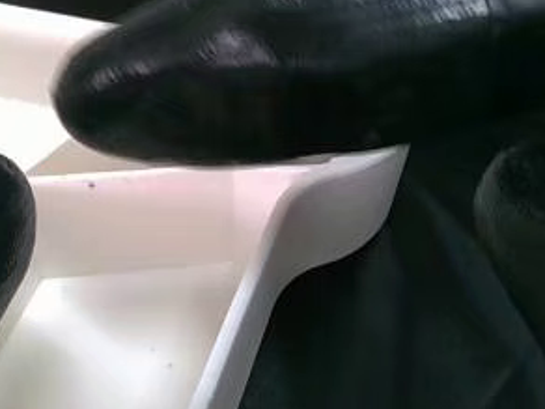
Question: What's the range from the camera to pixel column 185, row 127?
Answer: 7.8 centimetres

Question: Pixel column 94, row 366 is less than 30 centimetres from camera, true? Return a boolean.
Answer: true

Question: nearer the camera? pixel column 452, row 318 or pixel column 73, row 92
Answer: pixel column 73, row 92

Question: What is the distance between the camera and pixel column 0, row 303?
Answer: 9.2 centimetres

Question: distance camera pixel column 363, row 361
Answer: 16.8 centimetres

